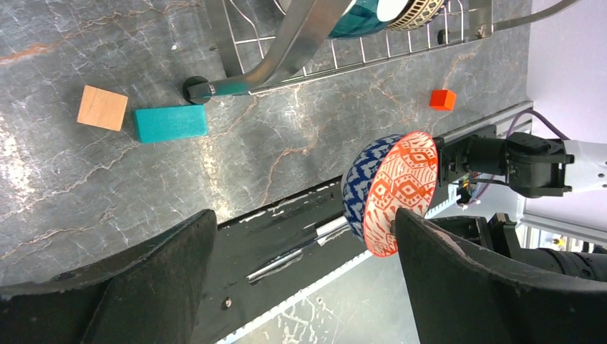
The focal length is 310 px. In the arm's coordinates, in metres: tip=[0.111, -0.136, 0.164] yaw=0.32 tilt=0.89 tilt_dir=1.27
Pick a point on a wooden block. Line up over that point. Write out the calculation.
Wooden block: at (104, 103)
Spot straight below the gripper: (199, 166)
Offset right in the picture ~ -0.067 m
Offset up in the picture ~ 0.054 m
Picture right, in the arm's axes = (cos(yaw), sin(yaw)) = (cos(0.32), sin(0.32)) = (0.949, 0.315)
Picture up, in the arm's axes = (-sin(yaw), cos(yaw)) = (-0.315, 0.949)
Move = offset right * picture right + offset up * picture up = -0.067 * (0.949, 0.315) + 0.054 * (-0.315, 0.949) = (-0.081, 0.030) m
New position = tip + move = (0.111, -0.136) + (-0.081, 0.030) = (0.030, -0.106) m
Length of the move = sqrt((-0.081)**2 + 0.030**2) = 0.086 m
Lined up already (within 0.02 m)? 0.086 >= 0.02, so no
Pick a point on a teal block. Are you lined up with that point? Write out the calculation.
Teal block: at (177, 122)
Spot straight below the gripper: (199, 166)
Offset right in the picture ~ -0.022 m
Offset up in the picture ~ 0.040 m
Picture right, in the arm's axes = (cos(yaw), sin(yaw)) = (cos(0.32), sin(0.32)) = (0.949, 0.315)
Picture up, in the arm's axes = (-sin(yaw), cos(yaw)) = (-0.315, 0.949)
Move = offset right * picture right + offset up * picture up = -0.022 * (0.949, 0.315) + 0.040 * (-0.315, 0.949) = (-0.033, 0.031) m
New position = tip + move = (0.111, -0.136) + (-0.033, 0.031) = (0.078, -0.105) m
Length of the move = sqrt((-0.033)**2 + 0.031**2) = 0.045 m
Lined up (within 0.02 m)? 0.045 >= 0.02, so no
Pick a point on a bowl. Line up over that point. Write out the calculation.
Bowl: at (403, 185)
Spot straight below the gripper: (199, 166)
Offset right in the picture ~ 0.164 m
Offset up in the picture ~ -0.024 m
Picture right, in the arm's axes = (cos(yaw), sin(yaw)) = (cos(0.32), sin(0.32)) = (0.949, 0.315)
Picture up, in the arm's axes = (-sin(yaw), cos(yaw)) = (-0.315, 0.949)
Move = offset right * picture right + offset up * picture up = 0.164 * (0.949, 0.315) + (-0.024) * (-0.315, 0.949) = (0.163, 0.029) m
New position = tip + move = (0.111, -0.136) + (0.163, 0.029) = (0.274, -0.107) m
Length of the move = sqrt(0.163**2 + 0.029**2) = 0.166 m
Lined up already (within 0.02 m)? 0.166 >= 0.02, so no
